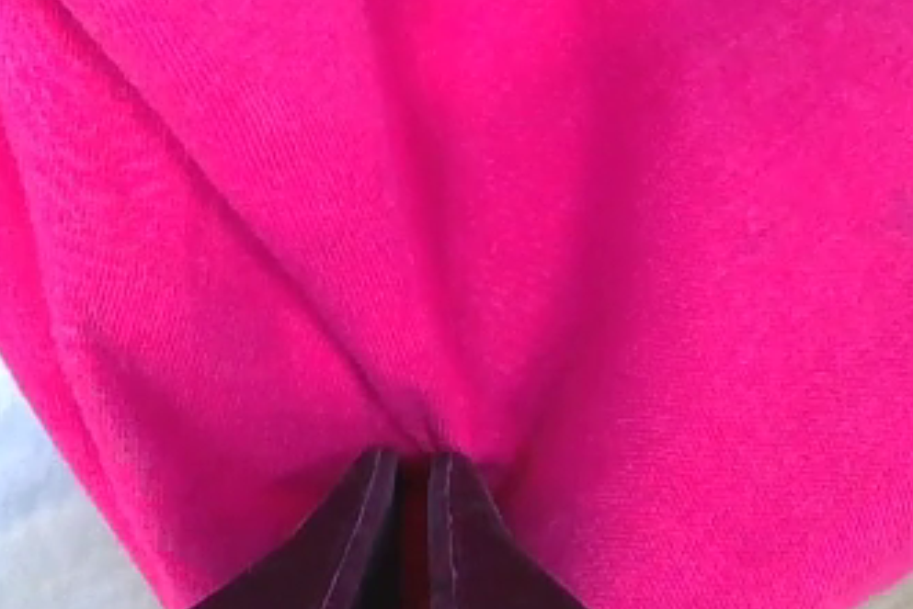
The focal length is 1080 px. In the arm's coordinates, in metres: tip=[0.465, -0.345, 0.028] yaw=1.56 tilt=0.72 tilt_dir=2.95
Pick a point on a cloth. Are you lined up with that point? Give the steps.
Cloth: pixel (740, 103)
Spot straight below the gripper: (410, 479)
Error right in the image ≈ 0.043 m
Error up in the image ≈ 0.050 m
Image right, in the arm's axes = (cos(yaw), sin(yaw)) = (cos(1.56), sin(1.56)) = (0.011, 1.000)
Image up, in the arm's axes = (-sin(yaw), cos(yaw)) = (-1.000, 0.011)
Move = error right × image right + error up × image up = 0.043 × (0.011, 1.000) + 0.050 × (-1.000, 0.011) = (-0.050, 0.044) m
Goal = tip + move = (0.465, -0.345) + (-0.050, 0.044) = (0.415, -0.301) m
Length of the move = √((-0.050)² + 0.044²) = 0.067 m
Lined up (within 0.02 m)? 0.067 ≥ 0.02, so no
